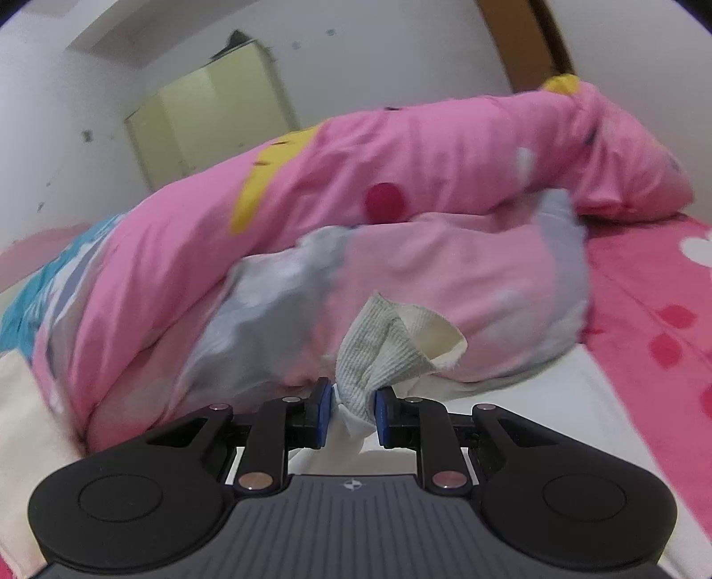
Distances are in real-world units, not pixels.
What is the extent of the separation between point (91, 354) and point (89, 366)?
0.018 m

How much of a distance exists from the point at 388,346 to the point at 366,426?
35 millimetres

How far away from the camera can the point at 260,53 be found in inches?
61.77

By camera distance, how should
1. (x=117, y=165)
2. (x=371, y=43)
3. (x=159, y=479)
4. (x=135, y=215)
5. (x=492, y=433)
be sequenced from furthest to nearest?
(x=371, y=43) → (x=117, y=165) → (x=135, y=215) → (x=492, y=433) → (x=159, y=479)

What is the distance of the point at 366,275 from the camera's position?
0.296 metres

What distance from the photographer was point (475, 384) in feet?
0.945

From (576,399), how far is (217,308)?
348mm

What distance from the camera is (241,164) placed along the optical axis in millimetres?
331

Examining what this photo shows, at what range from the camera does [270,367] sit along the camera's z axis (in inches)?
13.16

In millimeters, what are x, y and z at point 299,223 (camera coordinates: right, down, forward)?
(-55, -82, 325)

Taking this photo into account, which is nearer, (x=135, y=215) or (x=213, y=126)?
(x=135, y=215)

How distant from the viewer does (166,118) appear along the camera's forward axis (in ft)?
5.424

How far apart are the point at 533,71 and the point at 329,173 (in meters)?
2.046

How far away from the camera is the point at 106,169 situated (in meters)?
1.446

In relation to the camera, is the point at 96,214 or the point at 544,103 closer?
the point at 544,103

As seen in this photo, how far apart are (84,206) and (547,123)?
6.327ft

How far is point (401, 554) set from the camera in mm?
37

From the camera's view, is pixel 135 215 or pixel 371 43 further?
pixel 371 43

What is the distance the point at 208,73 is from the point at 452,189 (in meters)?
2.049

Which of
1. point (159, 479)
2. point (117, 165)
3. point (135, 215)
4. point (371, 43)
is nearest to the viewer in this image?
point (159, 479)

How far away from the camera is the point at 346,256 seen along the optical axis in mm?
298

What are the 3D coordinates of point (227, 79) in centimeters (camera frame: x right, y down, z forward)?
(-77.9, -138.1, 159.2)

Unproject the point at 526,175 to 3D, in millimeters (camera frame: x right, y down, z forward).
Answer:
(221, -166, 366)
